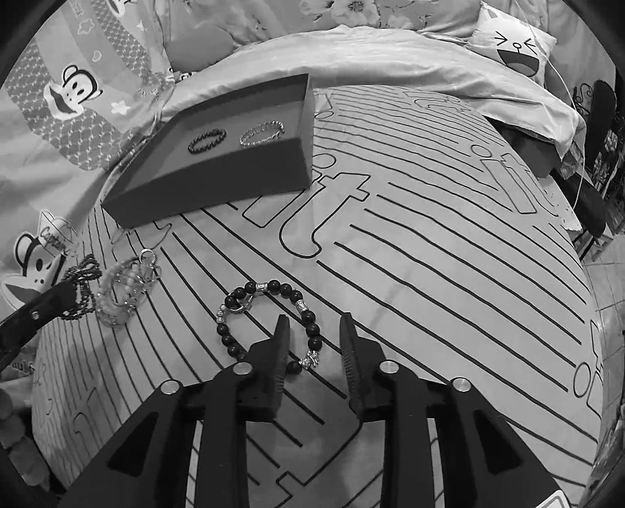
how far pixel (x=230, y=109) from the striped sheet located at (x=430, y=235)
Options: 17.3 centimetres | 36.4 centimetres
36.4 centimetres

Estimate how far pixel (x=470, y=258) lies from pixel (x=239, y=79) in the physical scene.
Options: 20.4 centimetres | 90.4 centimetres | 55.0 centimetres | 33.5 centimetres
55.0 centimetres

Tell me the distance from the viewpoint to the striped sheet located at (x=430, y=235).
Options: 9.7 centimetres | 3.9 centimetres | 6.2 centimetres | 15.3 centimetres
15.3 centimetres

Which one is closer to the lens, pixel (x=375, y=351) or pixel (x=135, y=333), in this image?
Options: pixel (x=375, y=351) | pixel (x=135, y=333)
pixel (x=375, y=351)

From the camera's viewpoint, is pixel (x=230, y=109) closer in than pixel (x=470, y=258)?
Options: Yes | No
No

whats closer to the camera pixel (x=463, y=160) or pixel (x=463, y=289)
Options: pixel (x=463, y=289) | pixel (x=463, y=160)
pixel (x=463, y=289)

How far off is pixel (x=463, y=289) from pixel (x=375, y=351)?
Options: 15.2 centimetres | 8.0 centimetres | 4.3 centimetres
8.0 centimetres

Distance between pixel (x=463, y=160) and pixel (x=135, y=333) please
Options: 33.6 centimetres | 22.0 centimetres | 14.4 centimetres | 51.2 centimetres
33.6 centimetres

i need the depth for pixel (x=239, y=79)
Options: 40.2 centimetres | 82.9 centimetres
40.2 centimetres

